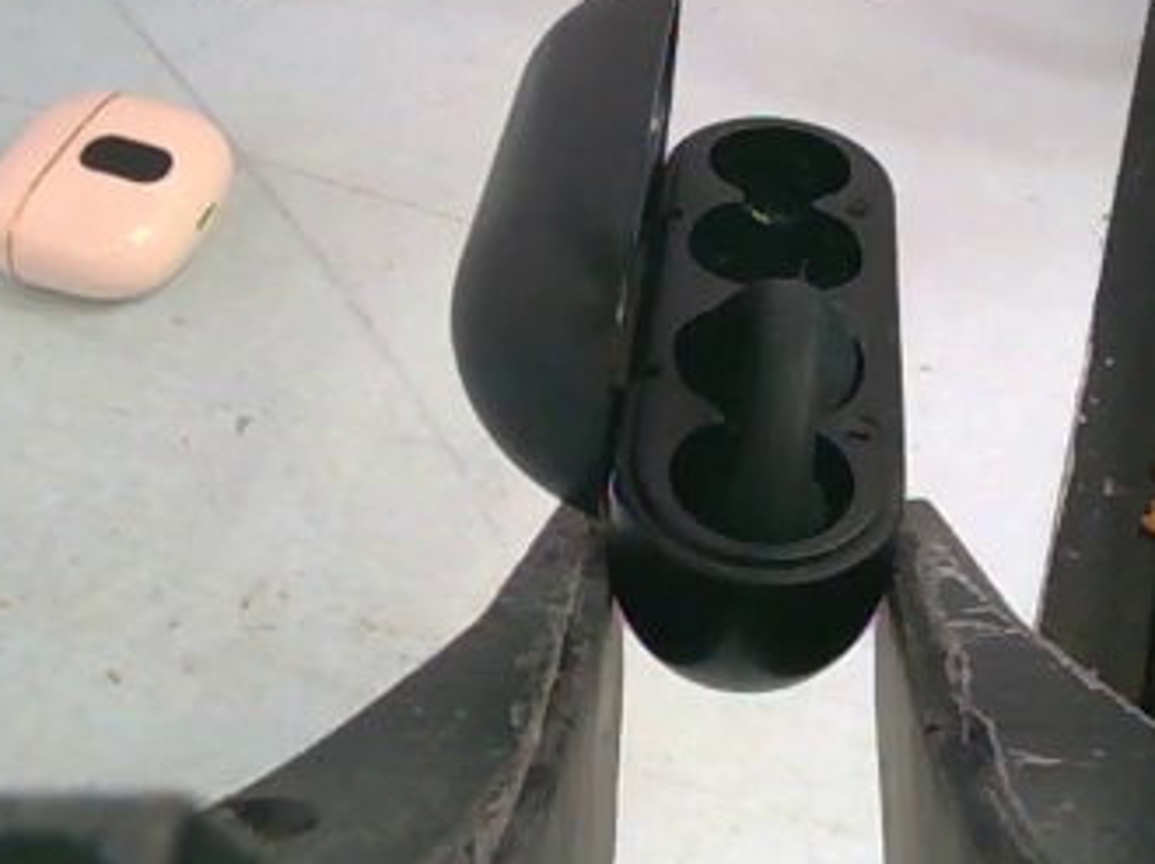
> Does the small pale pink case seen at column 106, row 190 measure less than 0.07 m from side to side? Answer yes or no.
yes
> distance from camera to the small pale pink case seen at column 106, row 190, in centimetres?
31.7 cm
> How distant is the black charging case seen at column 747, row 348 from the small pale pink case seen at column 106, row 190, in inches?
9.4 in
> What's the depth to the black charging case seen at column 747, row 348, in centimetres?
12.9 cm
